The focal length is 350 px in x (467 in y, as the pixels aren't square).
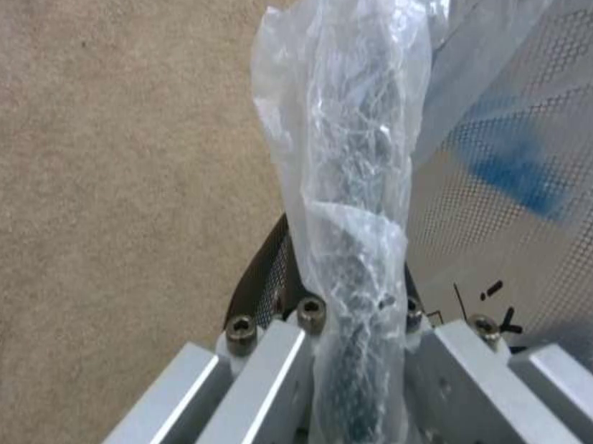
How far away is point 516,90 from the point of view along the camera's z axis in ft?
0.594

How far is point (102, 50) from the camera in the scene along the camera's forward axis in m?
0.450

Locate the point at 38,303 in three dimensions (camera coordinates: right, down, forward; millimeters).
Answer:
(-255, 61, 349)

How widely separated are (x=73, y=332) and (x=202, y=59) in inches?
12.09

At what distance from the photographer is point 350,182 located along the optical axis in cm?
10.2

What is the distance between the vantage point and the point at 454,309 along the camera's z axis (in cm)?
25.8

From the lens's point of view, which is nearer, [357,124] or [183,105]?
[357,124]

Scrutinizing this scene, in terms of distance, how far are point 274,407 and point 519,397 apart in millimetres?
49

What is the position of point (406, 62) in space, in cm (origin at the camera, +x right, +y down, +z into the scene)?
(3.3, -3.6, 10.4)

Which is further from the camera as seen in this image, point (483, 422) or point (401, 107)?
point (401, 107)

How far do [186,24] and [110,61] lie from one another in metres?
0.112

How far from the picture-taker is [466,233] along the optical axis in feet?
0.793

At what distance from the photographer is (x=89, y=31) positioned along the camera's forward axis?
0.453 m

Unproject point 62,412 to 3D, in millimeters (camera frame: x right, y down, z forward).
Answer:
(-219, 134, 330)

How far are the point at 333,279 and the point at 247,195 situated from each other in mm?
368

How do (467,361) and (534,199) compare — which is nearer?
(467,361)

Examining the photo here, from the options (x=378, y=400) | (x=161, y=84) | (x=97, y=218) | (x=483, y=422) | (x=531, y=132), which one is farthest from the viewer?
(x=161, y=84)

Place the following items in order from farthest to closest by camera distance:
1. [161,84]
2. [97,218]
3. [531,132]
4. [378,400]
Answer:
[161,84], [97,218], [531,132], [378,400]

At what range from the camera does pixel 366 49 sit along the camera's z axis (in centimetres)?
10.4

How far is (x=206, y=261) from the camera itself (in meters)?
0.416

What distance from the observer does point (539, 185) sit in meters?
0.202

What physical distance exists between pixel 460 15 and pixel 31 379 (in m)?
0.405
